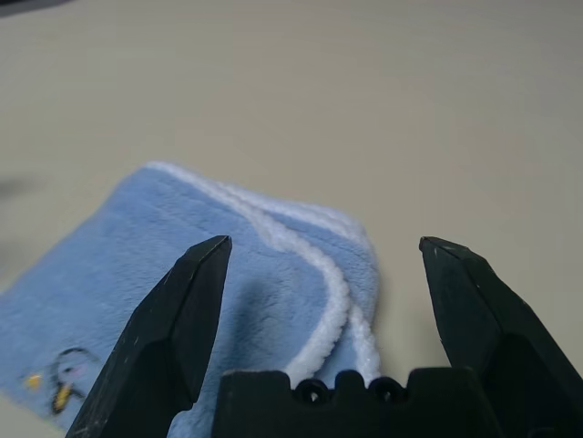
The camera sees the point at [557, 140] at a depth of 280mm.
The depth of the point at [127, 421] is 66mm.
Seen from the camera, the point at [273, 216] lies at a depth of 177mm.
